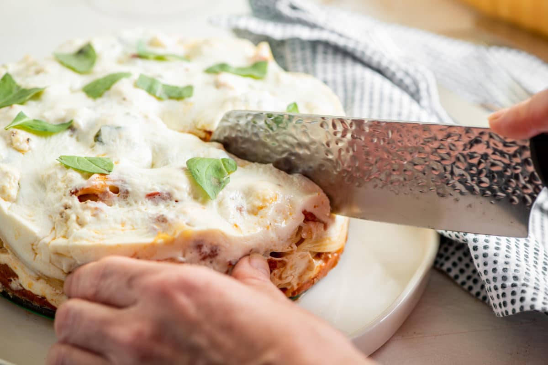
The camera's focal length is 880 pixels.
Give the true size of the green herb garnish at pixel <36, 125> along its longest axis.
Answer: Approximately 3.4 cm.
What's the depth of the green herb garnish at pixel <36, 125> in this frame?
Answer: Approximately 49.9 cm.
